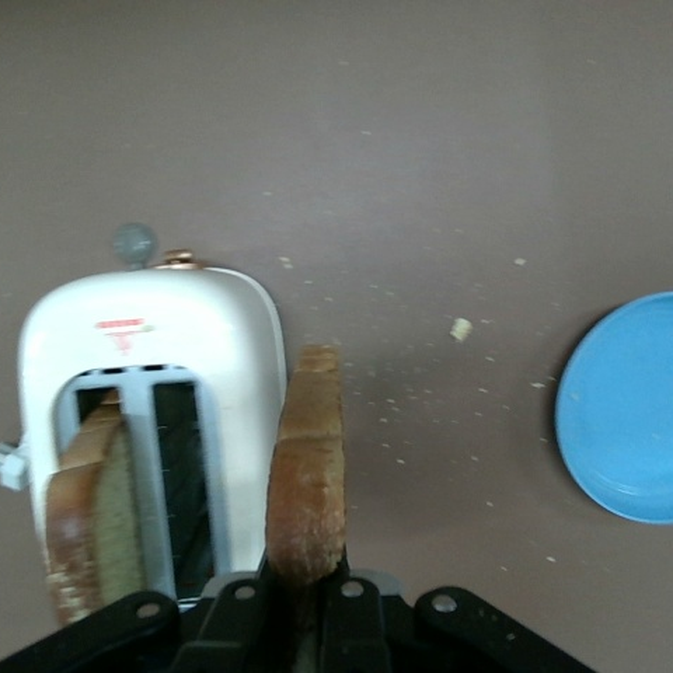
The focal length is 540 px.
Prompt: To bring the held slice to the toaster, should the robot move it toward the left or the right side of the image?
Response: Left

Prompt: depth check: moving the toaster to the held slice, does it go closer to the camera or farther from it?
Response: Closer

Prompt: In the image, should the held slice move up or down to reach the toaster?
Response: Up

